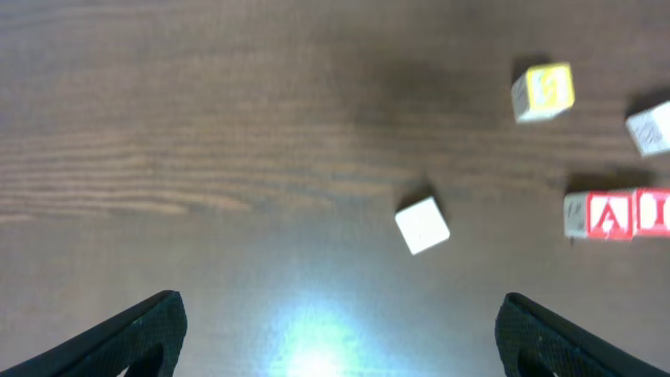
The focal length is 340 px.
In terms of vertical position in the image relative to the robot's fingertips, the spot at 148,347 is further down.
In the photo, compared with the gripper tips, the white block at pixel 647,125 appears higher.
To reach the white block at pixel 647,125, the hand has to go right.
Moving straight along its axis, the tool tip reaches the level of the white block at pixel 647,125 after 0.17 m.
